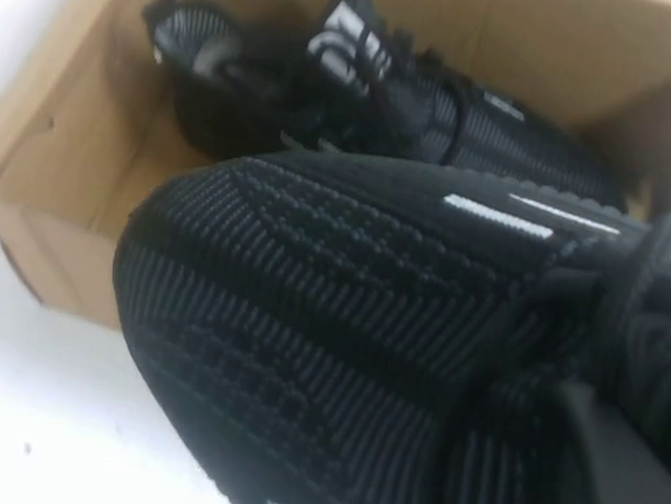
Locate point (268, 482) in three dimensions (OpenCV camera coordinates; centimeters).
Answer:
(-1.1, 3.7, 13.2)

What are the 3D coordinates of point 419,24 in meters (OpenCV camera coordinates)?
(0.047, -0.129, 0.479)

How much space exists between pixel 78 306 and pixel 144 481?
0.324 ft

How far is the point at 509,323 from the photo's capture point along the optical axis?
12.6 centimetres

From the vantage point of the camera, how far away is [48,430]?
42.6cm

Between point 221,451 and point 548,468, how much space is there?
0.058 meters

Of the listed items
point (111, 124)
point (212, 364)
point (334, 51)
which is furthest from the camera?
point (111, 124)

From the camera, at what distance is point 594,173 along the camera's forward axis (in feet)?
1.489

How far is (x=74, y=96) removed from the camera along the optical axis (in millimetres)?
414

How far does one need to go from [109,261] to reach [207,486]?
133 millimetres

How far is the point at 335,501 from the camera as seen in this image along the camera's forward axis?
12.4 cm

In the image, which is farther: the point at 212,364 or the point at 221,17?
the point at 221,17

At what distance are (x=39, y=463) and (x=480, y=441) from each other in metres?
0.357

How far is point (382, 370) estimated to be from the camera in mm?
129

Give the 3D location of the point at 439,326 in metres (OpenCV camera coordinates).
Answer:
(0.016, 0.012, 0.129)

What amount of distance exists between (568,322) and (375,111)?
30.5 cm

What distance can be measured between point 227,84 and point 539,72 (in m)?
0.178

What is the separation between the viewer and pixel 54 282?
412mm

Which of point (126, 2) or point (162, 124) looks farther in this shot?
point (162, 124)

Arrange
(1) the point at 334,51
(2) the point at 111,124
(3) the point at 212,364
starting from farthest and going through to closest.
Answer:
(2) the point at 111,124, (1) the point at 334,51, (3) the point at 212,364

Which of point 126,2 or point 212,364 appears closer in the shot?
point 212,364

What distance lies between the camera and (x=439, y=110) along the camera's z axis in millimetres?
429

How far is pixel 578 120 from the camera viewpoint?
494 millimetres
